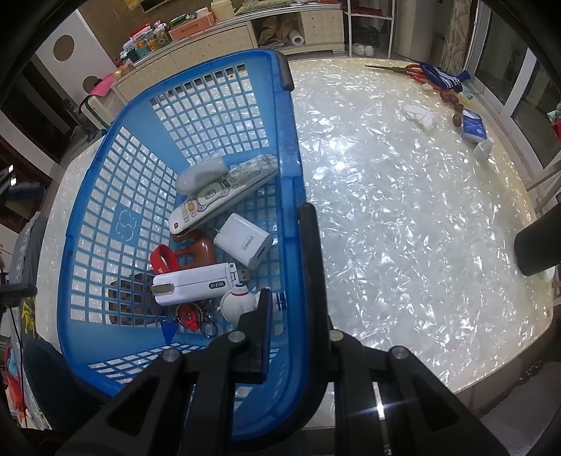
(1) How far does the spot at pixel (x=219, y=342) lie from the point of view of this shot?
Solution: Approx. 7.0 cm.
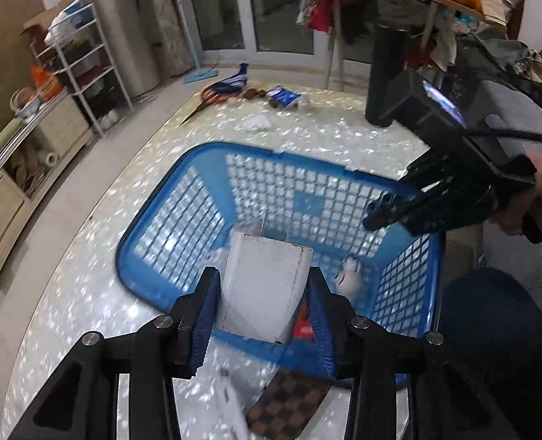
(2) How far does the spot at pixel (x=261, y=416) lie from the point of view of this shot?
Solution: Approx. 21.6 cm.
